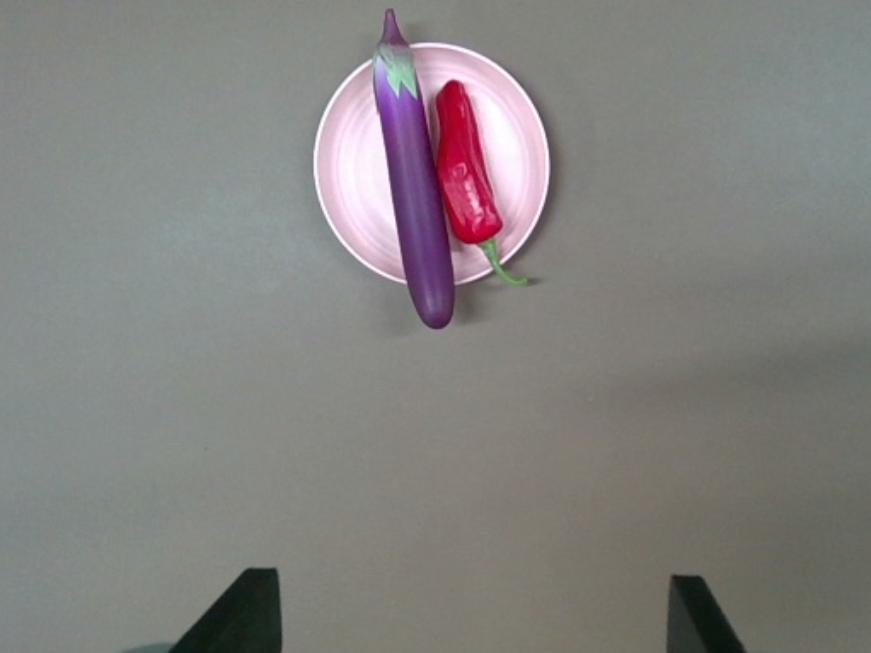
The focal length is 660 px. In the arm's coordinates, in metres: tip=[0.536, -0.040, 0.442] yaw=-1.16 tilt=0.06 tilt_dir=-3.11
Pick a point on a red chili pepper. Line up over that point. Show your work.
Red chili pepper: pixel (461, 161)
Where the gripper would land: (516, 362)
Offset right in the picture ≈ -0.039 m
Offset up in the picture ≈ 0.171 m
Picture right, in the arm's axes = (cos(yaw), sin(yaw)) = (cos(-1.16), sin(-1.16)) = (0.399, -0.917)
Picture up, in the arm's axes = (-sin(yaw), cos(yaw)) = (0.917, 0.399)
Move = offset right * picture right + offset up * picture up = -0.039 * (0.399, -0.917) + 0.171 * (0.917, 0.399) = (0.141, 0.104) m
Goal = tip + move = (0.536, -0.040) + (0.141, 0.104) = (0.677, 0.064) m
Distance to move = sqrt(0.141^2 + 0.104^2) = 0.175 m
Lined up before the move (within 0.02 m)? 0.175 >= 0.02, so no
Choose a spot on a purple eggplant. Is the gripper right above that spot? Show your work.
Purple eggplant: pixel (415, 184)
Where the gripper would land: (516, 362)
Offset right in the picture ≈ -0.075 m
Offset up in the picture ≈ 0.151 m
Picture right, in the arm's axes = (cos(yaw), sin(yaw)) = (cos(-1.16), sin(-1.16)) = (0.399, -0.917)
Picture up, in the arm's axes = (-sin(yaw), cos(yaw)) = (0.917, 0.399)
Move = offset right * picture right + offset up * picture up = -0.075 * (0.399, -0.917) + 0.151 * (0.917, 0.399) = (0.109, 0.129) m
Goal = tip + move = (0.536, -0.040) + (0.109, 0.129) = (0.645, 0.089) m
Distance to move = sqrt(0.109^2 + 0.129^2) = 0.169 m
Lined up (within 0.02 m)? 0.169 >= 0.02, so no
